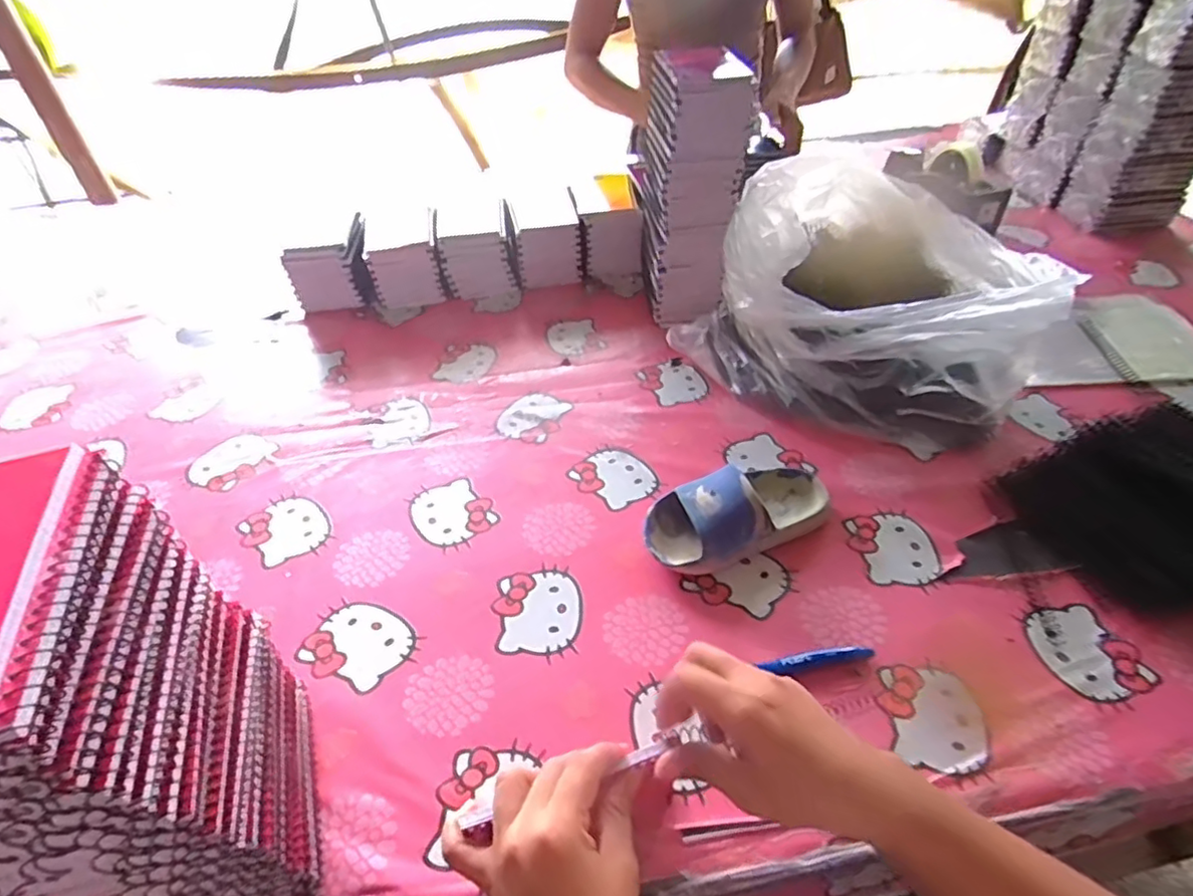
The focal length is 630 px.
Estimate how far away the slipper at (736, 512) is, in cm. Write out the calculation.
Edge pixels: (646, 547), (818, 477)
True size parallel to the image plane ≈ 16.7 cm
Apparent size = √((818 − 646)² + (547 − 477)²) = 186 px
Distance = focal length × true size ÷ apparent size = 630 × 16.7 ÷ 186 = 56.6 cm
